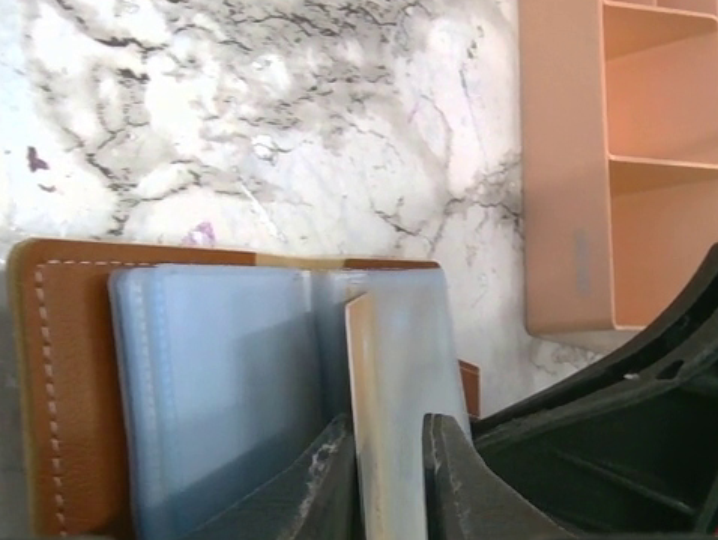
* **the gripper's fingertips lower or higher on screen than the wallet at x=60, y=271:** lower
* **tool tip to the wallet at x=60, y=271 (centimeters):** 8
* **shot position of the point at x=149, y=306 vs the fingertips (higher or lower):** higher
